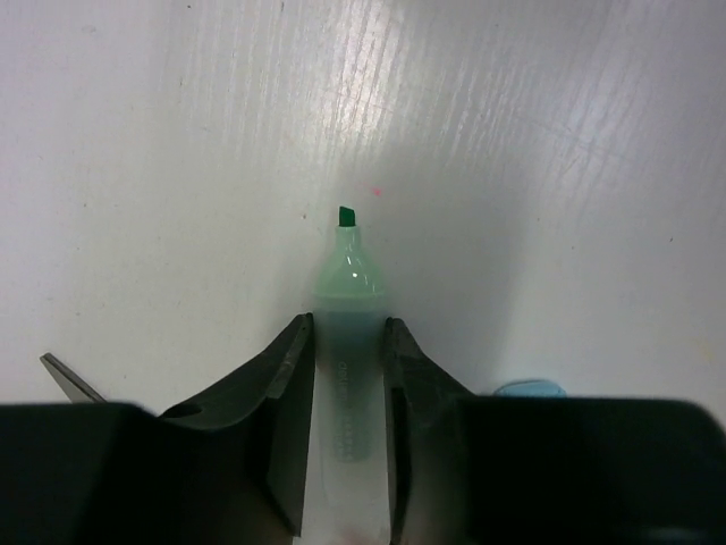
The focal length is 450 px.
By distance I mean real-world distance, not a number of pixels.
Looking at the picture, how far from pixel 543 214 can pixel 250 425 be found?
0.111 m

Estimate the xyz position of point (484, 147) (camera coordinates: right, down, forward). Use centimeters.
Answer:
(3.6, -4.0, 13.4)

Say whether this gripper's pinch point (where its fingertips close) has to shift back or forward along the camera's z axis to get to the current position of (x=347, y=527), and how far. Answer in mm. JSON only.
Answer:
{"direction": "forward", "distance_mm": 20}

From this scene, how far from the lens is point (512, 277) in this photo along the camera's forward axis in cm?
14.3

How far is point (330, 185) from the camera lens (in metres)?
0.139

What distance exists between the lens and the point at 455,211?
0.139 meters

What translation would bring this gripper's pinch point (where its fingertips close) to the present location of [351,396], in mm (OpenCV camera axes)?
(1, 24, 2)

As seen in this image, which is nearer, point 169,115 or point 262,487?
point 262,487

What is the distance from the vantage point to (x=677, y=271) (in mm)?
140

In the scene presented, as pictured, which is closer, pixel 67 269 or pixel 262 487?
pixel 262 487

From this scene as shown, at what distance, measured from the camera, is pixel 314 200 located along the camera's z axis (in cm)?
14.0

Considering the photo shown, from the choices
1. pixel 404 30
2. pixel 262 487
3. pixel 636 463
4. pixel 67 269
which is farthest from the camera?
pixel 67 269

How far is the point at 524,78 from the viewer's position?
129 mm

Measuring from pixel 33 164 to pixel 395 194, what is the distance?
11.7 centimetres

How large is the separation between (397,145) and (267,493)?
0.331ft

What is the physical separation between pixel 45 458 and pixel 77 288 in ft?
0.465

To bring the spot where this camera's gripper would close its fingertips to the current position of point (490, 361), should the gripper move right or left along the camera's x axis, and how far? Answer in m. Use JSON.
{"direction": "right", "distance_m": 0.048}

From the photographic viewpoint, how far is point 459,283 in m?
0.144

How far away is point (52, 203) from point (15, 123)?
2.6cm

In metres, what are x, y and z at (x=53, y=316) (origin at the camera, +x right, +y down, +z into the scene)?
(-0.110, 0.013, 0.154)

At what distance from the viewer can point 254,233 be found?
143 mm

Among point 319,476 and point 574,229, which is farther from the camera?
point 319,476

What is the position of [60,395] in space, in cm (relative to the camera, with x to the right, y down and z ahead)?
(-11.2, 4.3, 16.1)

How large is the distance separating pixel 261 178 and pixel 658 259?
128 millimetres

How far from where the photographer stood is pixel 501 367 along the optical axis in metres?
0.150

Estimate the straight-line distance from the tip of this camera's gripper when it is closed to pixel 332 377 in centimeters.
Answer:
1.8

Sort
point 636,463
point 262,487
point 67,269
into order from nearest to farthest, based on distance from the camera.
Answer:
point 636,463, point 262,487, point 67,269
